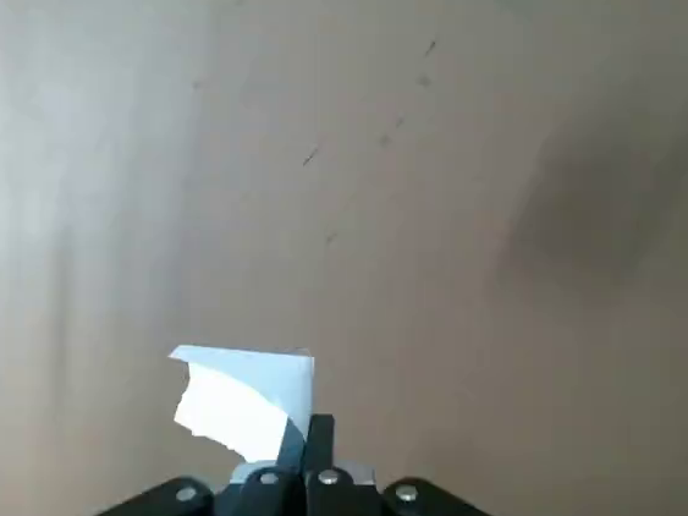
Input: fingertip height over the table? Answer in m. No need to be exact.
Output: 0.19 meters
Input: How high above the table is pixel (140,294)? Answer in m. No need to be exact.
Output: 0.00 meters
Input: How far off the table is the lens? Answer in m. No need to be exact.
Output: 0.31 meters
